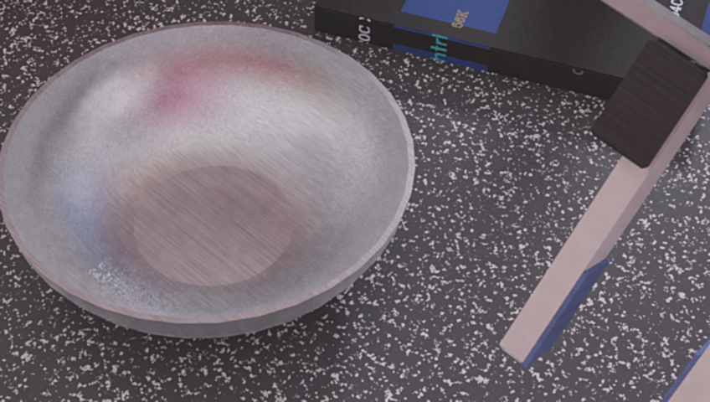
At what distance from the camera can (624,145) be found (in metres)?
0.39

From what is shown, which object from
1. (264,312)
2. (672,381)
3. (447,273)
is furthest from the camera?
(447,273)

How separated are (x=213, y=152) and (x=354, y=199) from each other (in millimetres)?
84

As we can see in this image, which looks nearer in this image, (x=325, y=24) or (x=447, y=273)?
(x=447, y=273)

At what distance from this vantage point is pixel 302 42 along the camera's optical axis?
70.7cm

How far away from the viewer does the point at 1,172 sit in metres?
0.64

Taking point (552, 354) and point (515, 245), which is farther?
point (515, 245)

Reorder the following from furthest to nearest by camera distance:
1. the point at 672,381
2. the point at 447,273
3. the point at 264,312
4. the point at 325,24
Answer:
the point at 325,24
the point at 447,273
the point at 672,381
the point at 264,312

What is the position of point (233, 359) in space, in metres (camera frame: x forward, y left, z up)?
(0.634, 0.056, -0.073)

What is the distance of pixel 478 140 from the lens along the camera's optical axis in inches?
28.78

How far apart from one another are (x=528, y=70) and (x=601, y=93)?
42 mm

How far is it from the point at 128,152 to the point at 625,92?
0.38m

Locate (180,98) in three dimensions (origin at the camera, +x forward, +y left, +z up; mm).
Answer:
(722, 92, 54)

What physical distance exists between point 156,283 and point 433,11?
233 mm

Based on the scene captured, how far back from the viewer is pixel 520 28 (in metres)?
0.77

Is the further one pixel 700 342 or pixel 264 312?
pixel 700 342

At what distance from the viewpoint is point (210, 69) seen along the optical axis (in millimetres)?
723

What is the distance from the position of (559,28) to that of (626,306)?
0.18m

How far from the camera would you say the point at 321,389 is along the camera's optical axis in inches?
24.53

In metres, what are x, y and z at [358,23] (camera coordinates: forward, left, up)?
(0.772, -0.002, 0.100)

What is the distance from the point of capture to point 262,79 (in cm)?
72.2

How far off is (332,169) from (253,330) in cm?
12.7

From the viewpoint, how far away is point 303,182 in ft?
2.30
